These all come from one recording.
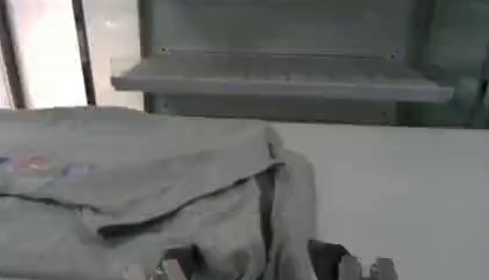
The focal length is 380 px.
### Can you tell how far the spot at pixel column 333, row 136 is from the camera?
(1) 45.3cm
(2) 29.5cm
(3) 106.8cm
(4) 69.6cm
1

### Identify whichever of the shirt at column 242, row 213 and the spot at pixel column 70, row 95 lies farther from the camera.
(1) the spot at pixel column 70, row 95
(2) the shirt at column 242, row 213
1

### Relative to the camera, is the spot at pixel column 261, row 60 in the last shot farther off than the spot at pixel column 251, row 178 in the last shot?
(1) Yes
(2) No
1

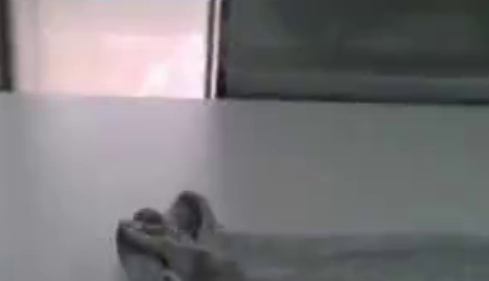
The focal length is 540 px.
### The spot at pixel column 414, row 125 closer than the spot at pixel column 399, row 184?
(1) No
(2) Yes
1

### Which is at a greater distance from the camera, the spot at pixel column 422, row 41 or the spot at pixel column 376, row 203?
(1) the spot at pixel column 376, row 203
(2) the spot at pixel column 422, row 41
2

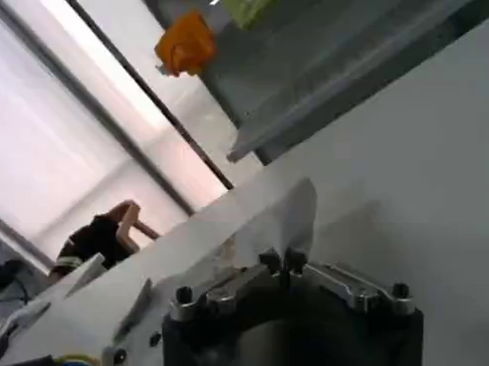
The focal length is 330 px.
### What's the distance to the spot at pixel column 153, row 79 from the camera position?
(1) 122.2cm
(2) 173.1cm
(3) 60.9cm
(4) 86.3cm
2

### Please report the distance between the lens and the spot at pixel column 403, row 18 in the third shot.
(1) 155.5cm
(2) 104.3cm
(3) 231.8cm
2

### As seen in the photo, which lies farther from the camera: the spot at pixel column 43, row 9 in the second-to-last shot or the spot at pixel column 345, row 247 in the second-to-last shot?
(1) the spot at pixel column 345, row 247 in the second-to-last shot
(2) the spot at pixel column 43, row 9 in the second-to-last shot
2

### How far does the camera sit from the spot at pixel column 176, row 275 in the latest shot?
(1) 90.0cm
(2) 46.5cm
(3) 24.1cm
2

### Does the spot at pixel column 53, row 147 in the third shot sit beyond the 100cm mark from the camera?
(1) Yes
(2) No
1

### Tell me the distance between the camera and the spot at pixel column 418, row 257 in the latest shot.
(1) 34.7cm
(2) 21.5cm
2

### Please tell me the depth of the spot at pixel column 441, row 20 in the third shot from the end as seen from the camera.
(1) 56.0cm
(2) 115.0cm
2

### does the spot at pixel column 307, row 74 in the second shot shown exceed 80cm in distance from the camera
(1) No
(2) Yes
2

